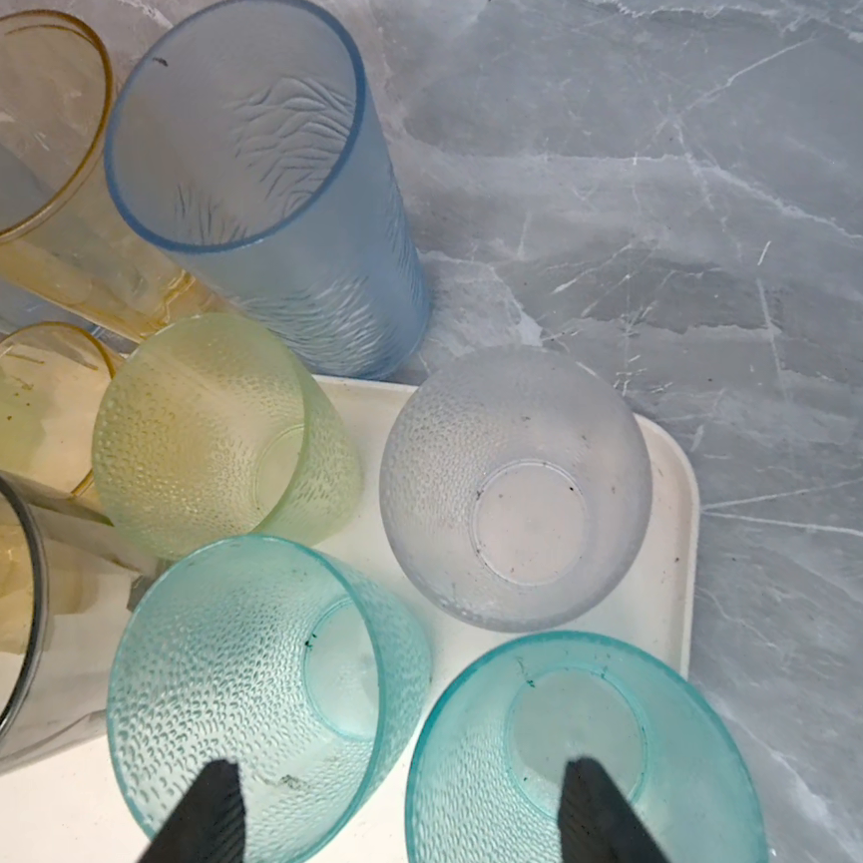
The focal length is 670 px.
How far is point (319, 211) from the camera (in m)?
0.186
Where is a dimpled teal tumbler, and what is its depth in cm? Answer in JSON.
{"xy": [271, 660], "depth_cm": 26.4}
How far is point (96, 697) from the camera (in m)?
0.192
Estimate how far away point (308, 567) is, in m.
0.203
